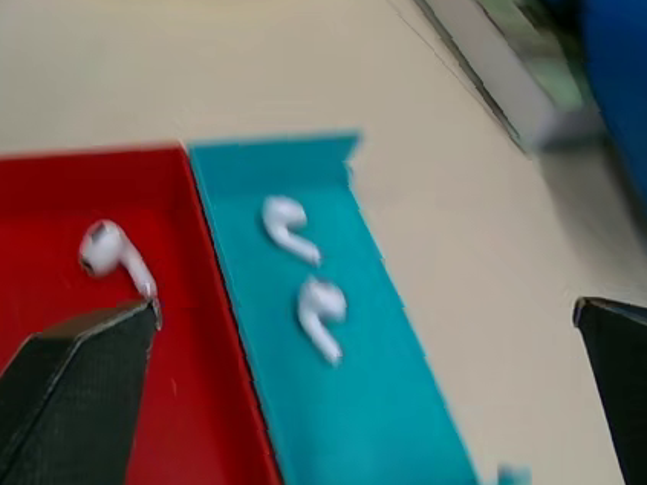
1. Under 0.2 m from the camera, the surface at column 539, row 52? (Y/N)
N
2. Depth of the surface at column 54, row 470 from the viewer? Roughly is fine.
0.06 m, roughly.
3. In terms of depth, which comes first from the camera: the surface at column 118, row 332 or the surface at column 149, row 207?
the surface at column 118, row 332
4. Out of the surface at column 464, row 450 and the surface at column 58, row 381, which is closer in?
That would be the surface at column 58, row 381.
